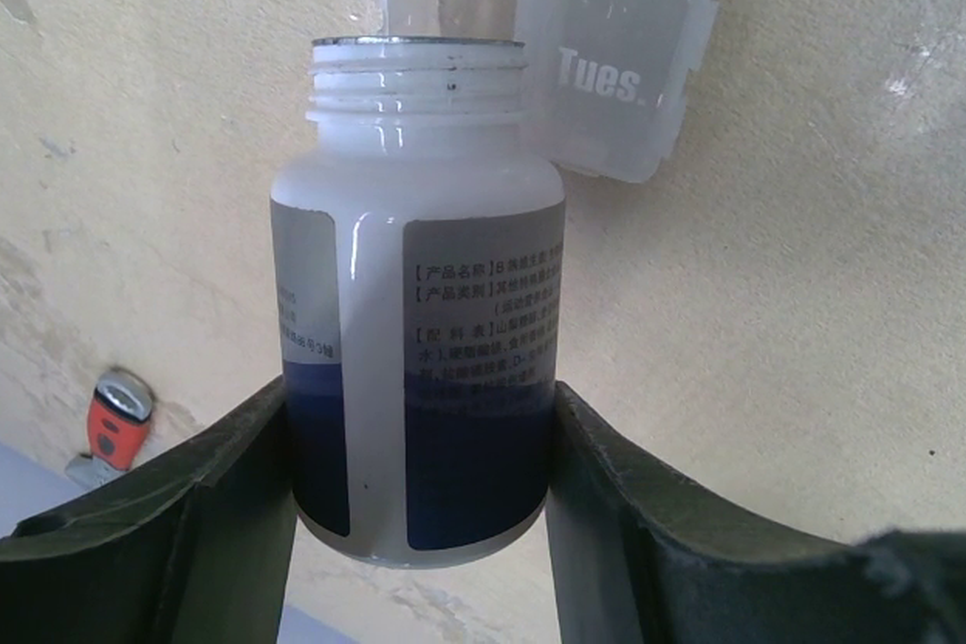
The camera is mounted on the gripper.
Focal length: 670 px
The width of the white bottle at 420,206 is 4.5 centimeters.
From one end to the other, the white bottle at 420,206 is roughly 8.4 centimeters.
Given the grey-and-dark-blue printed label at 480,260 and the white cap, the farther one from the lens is the white cap.
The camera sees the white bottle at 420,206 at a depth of 9.5 centimeters.
